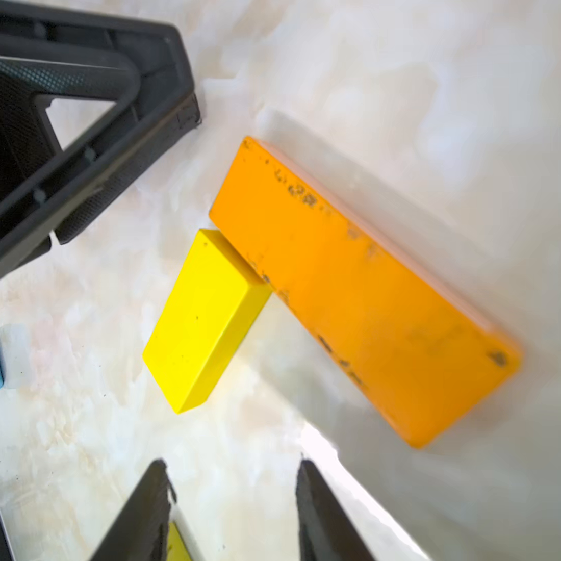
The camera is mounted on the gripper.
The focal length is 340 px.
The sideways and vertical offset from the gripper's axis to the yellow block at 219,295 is 0.7 cm to the left and 3.8 cm up.
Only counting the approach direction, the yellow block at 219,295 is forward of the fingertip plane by 3.7 cm.
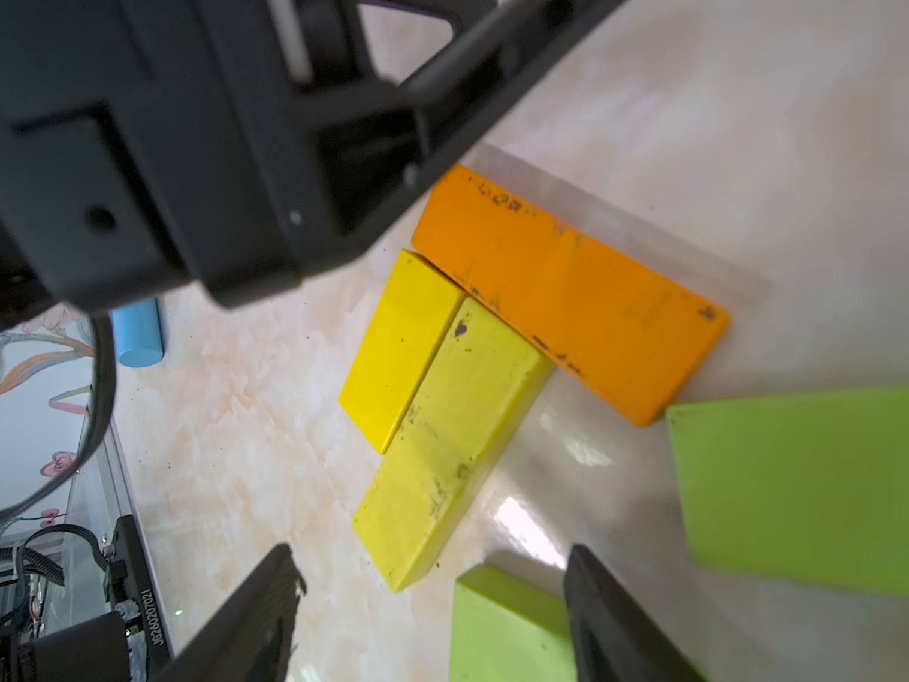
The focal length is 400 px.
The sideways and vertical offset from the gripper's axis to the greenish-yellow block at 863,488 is 6.8 cm to the right and 4.0 cm up.
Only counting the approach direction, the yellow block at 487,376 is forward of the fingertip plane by 3.4 cm.
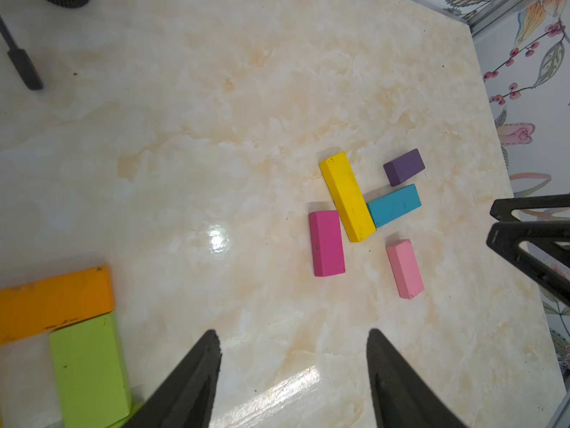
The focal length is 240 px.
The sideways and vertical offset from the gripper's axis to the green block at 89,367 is 12.3 cm to the left and 5.6 cm down.
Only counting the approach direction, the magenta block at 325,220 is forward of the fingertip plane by 14.7 cm.
